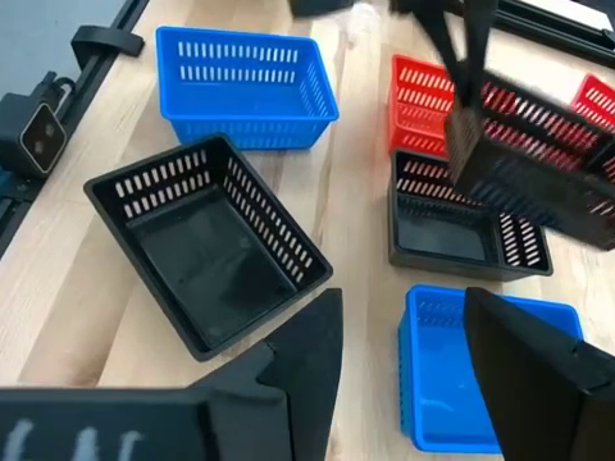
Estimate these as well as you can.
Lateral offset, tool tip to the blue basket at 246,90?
Just about 13.9 cm left.

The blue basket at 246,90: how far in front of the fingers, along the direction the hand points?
The blue basket at 246,90 is 37.1 cm ahead.

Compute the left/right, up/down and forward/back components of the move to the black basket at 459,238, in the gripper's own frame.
It's 8.4 cm right, 10.0 cm down and 30.4 cm forward in the gripper's frame.

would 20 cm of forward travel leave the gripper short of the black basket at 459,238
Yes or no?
yes

